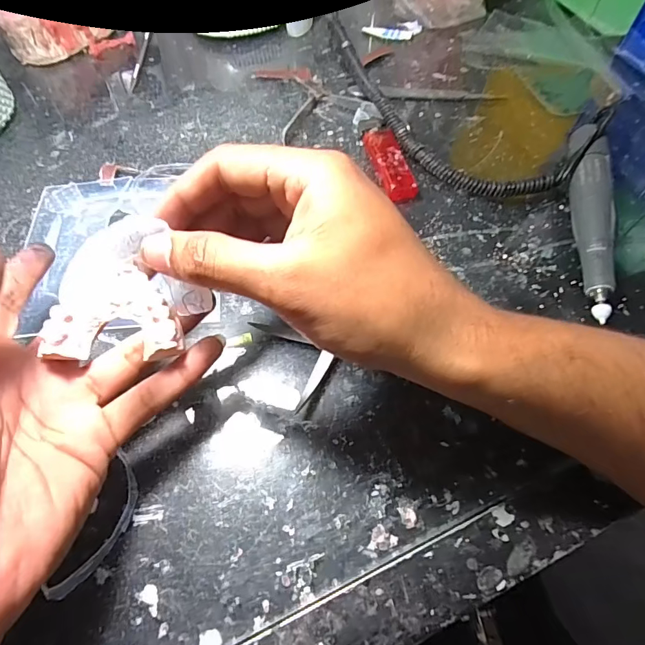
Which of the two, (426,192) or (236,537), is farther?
(426,192)

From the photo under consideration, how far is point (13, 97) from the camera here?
360 millimetres

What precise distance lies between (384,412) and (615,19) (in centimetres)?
47.5

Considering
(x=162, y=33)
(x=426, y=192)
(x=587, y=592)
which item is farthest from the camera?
(x=587, y=592)

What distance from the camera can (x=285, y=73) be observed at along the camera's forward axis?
39.7 centimetres

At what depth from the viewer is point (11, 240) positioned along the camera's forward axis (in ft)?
0.970

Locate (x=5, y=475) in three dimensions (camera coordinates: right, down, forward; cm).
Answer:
(-11.9, 5.8, 16.3)

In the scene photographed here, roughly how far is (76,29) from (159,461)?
0.405 m

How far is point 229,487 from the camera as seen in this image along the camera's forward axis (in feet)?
0.719

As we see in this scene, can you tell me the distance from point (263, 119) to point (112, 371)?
26.0 centimetres

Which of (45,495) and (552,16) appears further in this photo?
(552,16)

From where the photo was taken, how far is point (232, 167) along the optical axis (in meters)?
0.172

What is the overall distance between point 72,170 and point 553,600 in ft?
3.416

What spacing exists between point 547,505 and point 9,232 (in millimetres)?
374

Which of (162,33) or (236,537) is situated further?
(162,33)

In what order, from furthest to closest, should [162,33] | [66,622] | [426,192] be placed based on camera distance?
[162,33] → [426,192] → [66,622]

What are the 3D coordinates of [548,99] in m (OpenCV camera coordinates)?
(0.201, -0.198, 0.385)

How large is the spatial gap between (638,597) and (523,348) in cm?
88.0

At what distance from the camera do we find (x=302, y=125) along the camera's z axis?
0.362 metres

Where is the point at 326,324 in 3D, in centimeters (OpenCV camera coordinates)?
(0.2, 0.1, 15.8)

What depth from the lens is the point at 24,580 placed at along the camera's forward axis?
0.491 feet

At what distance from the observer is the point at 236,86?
38.9cm

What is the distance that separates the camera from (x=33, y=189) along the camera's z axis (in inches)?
12.57
